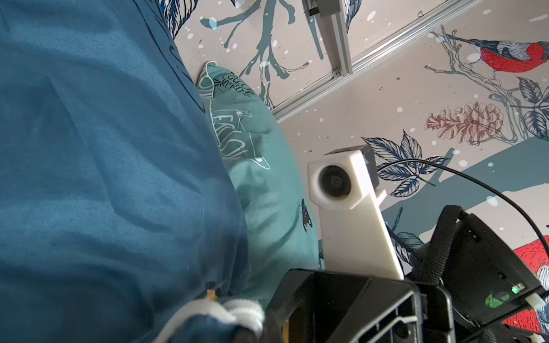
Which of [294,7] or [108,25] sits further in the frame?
[294,7]

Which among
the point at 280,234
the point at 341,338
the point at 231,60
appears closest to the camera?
the point at 341,338

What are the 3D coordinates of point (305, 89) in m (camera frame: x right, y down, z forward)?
(0.100, -0.263, 0.938)

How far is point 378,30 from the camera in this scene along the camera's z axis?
0.84 meters

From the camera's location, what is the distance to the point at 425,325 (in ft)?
0.44

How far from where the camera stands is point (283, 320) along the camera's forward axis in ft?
0.43

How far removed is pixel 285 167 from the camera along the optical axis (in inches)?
21.05

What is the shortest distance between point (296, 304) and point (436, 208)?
0.73m

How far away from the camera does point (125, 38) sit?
0.17m

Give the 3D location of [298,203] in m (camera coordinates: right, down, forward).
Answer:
(0.042, 0.056, 0.517)

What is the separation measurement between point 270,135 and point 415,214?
1.542ft

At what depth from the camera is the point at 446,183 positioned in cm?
75.0

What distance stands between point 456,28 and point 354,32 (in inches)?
12.04

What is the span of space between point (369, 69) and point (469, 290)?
0.83 meters

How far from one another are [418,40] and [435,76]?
0.13 metres

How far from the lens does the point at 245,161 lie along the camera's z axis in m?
0.44

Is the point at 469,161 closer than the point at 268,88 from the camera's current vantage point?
Yes

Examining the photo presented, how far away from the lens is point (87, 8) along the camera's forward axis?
0.488ft

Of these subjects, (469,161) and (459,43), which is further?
(459,43)

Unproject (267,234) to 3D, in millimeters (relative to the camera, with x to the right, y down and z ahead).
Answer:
(-12, 89, 413)

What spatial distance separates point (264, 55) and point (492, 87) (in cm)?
61.2

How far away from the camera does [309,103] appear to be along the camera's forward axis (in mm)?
949

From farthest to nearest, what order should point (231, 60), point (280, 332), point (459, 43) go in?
1. point (459, 43)
2. point (231, 60)
3. point (280, 332)
